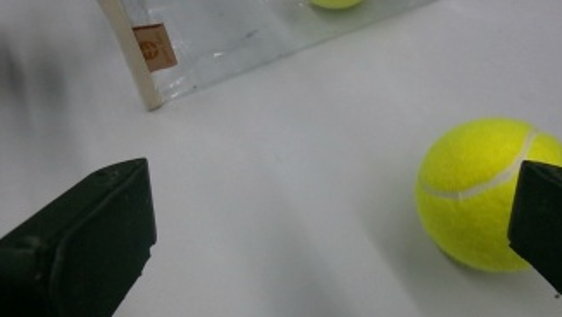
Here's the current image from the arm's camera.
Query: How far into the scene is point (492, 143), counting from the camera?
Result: Looks like 5.6 inches.
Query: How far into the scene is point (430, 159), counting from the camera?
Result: Looks like 6.4 inches.
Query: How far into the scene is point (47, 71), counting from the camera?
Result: Looks like 11.4 inches.
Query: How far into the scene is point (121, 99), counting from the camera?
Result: Looks like 10.5 inches.
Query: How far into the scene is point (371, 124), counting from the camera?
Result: Looks like 9.0 inches.
